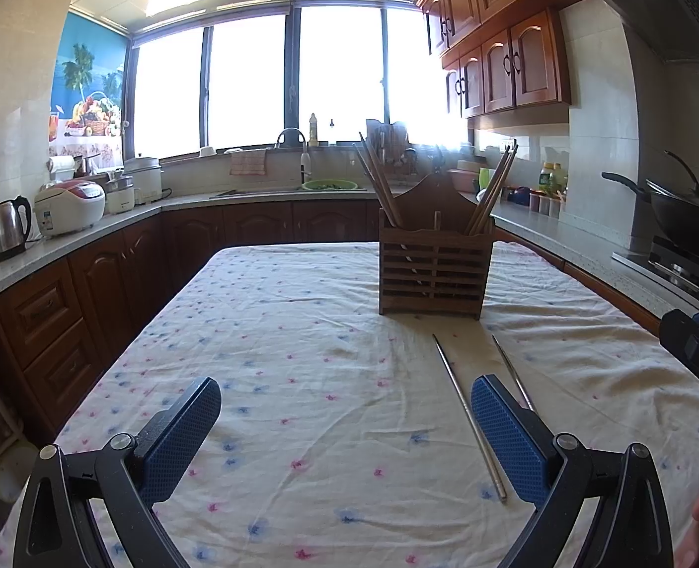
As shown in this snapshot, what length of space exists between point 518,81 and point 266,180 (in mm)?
1563

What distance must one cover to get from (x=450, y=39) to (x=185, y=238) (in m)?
1.855

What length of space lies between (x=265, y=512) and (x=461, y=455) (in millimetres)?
145

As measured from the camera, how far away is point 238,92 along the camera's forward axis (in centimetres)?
180.3

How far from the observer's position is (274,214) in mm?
1428

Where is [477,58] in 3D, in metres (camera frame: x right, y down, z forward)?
(0.705, -1.234, 1.238)

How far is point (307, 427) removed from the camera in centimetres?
22.5

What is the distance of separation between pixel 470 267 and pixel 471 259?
0.011 metres

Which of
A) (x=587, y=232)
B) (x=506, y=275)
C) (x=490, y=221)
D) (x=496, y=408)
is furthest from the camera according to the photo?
(x=587, y=232)

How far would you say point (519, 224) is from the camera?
2.598ft

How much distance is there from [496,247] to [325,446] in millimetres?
675

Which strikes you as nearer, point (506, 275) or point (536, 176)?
point (506, 275)

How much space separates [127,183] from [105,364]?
96.3 centimetres

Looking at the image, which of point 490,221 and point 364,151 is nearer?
point 364,151

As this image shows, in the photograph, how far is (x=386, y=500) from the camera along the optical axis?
0.535ft

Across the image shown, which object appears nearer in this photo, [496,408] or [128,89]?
[496,408]

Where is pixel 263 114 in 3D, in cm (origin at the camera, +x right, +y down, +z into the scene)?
(-60.4, -120.8, 188.7)

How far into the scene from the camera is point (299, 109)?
1.882 meters

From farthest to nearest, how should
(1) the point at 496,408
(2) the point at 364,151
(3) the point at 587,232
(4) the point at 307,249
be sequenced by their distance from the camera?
(3) the point at 587,232 → (4) the point at 307,249 → (2) the point at 364,151 → (1) the point at 496,408

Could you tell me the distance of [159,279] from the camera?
53.83 inches

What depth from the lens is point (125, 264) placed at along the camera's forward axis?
3.518ft

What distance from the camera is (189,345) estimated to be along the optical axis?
323mm

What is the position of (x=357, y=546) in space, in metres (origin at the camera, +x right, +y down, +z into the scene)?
(0.006, 0.154, 0.131)
